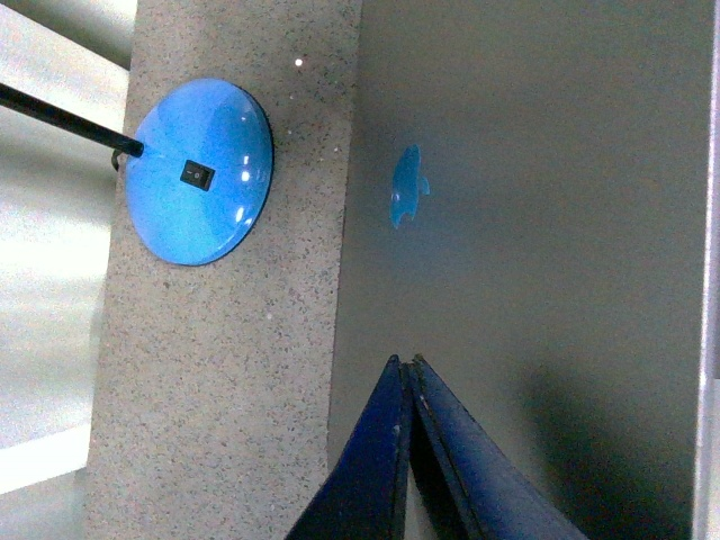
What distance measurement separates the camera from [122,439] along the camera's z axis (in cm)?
35.3

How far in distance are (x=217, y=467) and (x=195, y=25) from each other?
33.5 cm

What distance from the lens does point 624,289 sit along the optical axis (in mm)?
79

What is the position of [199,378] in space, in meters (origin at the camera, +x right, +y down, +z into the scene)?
(-0.115, 0.073, 0.320)

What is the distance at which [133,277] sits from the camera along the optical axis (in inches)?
14.24

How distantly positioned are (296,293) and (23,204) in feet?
0.735

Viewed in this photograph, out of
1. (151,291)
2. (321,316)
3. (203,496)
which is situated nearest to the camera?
(321,316)

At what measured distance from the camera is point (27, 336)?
36.0cm

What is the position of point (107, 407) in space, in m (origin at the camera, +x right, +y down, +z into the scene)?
(-0.206, 0.107, 0.364)

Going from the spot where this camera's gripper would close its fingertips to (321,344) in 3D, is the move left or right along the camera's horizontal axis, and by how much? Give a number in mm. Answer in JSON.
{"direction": "left", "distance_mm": 33}

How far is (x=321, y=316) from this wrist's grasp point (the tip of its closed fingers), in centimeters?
18.0

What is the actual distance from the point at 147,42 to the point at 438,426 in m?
0.421

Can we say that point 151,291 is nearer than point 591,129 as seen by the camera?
No

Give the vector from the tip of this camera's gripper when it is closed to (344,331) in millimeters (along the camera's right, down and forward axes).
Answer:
(-17, 8, 141)

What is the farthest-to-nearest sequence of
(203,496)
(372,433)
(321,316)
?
(203,496) → (321,316) → (372,433)

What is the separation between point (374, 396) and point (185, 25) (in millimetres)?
383

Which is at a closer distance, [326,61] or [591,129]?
[591,129]

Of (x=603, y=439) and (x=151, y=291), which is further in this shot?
(x=151, y=291)

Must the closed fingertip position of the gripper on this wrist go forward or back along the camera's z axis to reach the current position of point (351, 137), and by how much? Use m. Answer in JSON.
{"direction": "forward", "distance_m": 0.154}

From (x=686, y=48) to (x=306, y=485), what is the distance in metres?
0.273

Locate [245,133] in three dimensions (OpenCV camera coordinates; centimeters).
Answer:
(-7.7, -9.6, 30.1)

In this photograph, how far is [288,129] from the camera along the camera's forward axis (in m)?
0.303

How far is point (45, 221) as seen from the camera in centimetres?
33.8

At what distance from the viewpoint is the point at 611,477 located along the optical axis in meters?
0.078

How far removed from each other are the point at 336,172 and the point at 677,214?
0.228m

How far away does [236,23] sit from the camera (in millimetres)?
333

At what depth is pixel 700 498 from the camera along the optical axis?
0.218 ft
